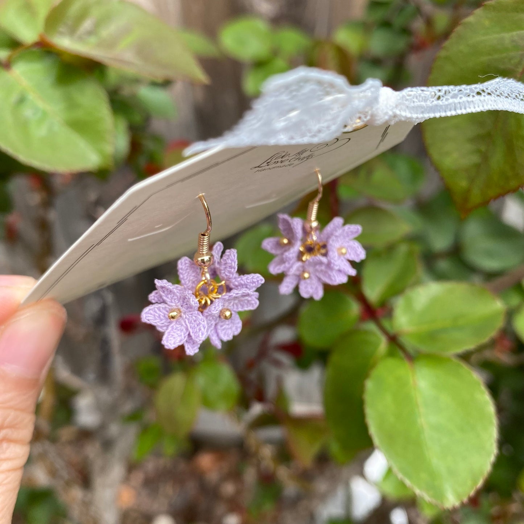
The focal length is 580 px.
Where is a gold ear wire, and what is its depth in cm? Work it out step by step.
Pixel: (204, 239)
Edges: (202, 193), (203, 268)
Size in pixels = sqrt((203 - 202)^2 + (268 - 193)^2) = 75 px
True size: about 1.6 cm
Depth = focal length * true size / size in pixels = 580 * 1.6 / 75 = 12.4 cm
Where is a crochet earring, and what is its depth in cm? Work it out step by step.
Pixel: (203, 296)
Edges: (167, 348), (235, 249)
Size in pixels = sqrt((235 - 167)^2 + (348 - 249)^2) = 120 px
True size: about 2.6 cm
Depth = focal length * true size / size in pixels = 580 * 2.6 / 120 = 12.6 cm
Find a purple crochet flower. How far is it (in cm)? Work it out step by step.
Pixel: (314, 254)
Edges: (269, 264), (362, 248)
Size in pixels = sqrt((362 - 269)^2 + (264 - 248)^2) = 94 px
True size: about 2.4 cm
Depth = focal length * true size / size in pixels = 580 * 2.4 / 94 = 14.8 cm
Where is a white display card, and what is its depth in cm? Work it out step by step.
Pixel: (181, 211)
Edges: (23, 302), (406, 122)
Size in pixels = sqrt((406 - 23)^2 + (302 - 122)^2) = 423 px
True size: about 8.8 cm
Depth = focal length * true size / size in pixels = 580 * 8.8 / 423 = 12.1 cm
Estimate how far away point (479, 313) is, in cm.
17.4
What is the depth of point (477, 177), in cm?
13.7
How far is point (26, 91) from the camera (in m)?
0.151
